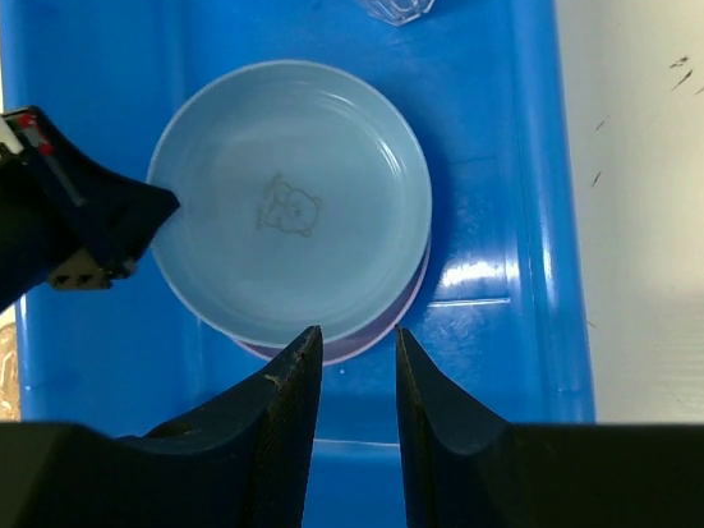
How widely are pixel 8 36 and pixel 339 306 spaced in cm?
30.4

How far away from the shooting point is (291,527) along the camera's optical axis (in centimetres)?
10.0

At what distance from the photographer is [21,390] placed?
1.176ft

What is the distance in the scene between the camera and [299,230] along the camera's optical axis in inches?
14.55

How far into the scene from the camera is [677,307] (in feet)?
1.021

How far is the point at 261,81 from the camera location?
0.355m

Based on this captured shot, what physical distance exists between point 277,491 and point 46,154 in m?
0.242

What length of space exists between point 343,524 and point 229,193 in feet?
0.816

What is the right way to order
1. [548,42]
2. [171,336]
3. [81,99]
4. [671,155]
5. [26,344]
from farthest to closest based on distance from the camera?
[171,336]
[81,99]
[26,344]
[671,155]
[548,42]

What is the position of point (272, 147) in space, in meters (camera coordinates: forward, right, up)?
(0.371, -0.057, 0.085)

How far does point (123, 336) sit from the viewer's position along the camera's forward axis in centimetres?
41.0

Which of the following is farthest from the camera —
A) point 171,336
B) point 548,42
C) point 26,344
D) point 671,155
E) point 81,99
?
point 171,336

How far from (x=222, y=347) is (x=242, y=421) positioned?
39.3cm

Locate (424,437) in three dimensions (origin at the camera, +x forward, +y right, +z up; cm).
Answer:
(7.2, 1.1, -2.5)

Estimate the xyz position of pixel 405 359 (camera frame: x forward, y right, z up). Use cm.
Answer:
(12.0, 1.3, -2.3)

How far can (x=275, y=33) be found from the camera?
0.442 m

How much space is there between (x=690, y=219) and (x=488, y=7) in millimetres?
205

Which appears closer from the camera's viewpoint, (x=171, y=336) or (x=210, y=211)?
(x=210, y=211)

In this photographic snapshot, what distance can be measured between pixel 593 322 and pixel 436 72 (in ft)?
0.711

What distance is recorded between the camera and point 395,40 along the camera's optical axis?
395 millimetres

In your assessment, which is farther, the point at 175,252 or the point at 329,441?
the point at 329,441

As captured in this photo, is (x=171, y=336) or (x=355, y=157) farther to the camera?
(x=171, y=336)

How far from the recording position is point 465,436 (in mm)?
72
